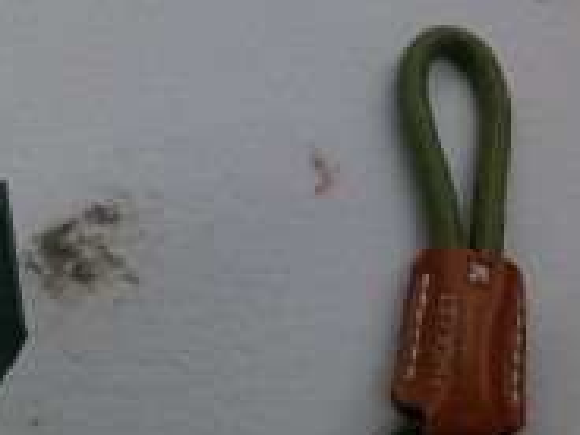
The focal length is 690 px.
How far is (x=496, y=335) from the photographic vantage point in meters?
0.13

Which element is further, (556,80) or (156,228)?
(556,80)

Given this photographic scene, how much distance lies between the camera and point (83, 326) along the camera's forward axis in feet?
0.45

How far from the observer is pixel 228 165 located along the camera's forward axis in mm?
157

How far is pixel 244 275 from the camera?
0.14m

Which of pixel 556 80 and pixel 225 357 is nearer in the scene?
pixel 225 357

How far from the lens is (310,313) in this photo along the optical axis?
0.14 meters

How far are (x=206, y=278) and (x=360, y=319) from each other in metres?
0.03

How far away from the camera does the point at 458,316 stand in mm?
132

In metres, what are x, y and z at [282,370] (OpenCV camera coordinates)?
(-0.002, 0.030, 0.137)

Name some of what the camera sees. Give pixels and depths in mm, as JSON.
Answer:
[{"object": "keychain", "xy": [458, 332], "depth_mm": 130}]

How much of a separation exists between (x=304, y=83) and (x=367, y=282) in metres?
0.05

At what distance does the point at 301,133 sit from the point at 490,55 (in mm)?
54

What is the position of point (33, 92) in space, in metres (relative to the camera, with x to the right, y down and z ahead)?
(-0.061, -0.029, 0.159)

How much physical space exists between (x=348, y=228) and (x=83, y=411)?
6.6 centimetres

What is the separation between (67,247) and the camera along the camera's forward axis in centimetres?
14.3

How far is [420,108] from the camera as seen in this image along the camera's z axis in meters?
0.16

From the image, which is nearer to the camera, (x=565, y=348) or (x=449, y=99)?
(x=565, y=348)
